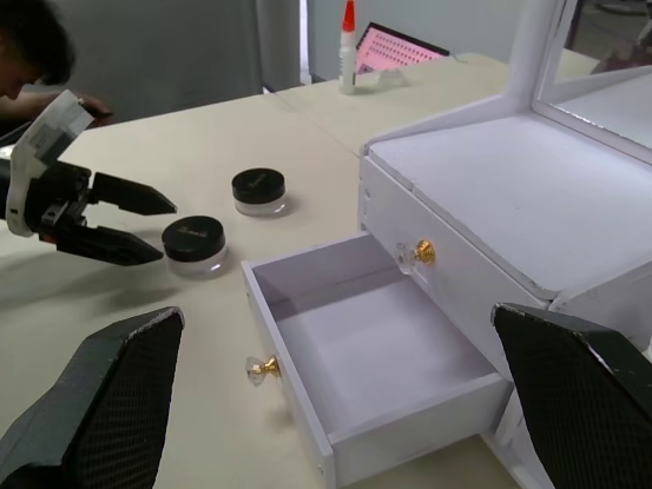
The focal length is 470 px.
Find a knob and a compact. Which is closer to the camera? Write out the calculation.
Knob: at (257, 370), depth: about 27.4 cm
Compact: at (192, 240), depth: about 39.0 cm
Depths: 27.4 < 39.0
Answer: knob
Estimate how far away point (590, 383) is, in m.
0.070
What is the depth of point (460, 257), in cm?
22.6
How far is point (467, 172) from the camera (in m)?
0.258
